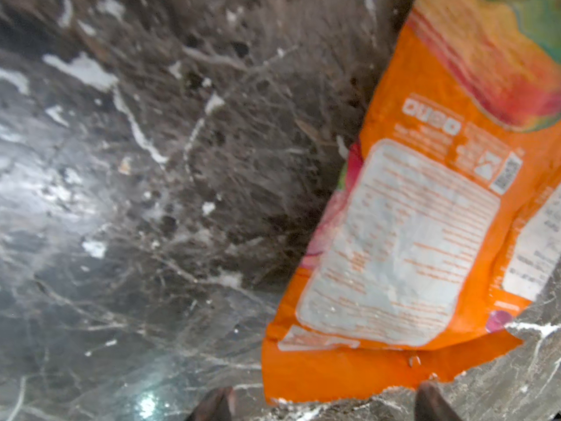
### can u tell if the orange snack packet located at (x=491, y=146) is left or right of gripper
Right

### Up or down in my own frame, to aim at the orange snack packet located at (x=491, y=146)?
Up

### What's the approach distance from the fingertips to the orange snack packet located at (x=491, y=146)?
0.026 meters

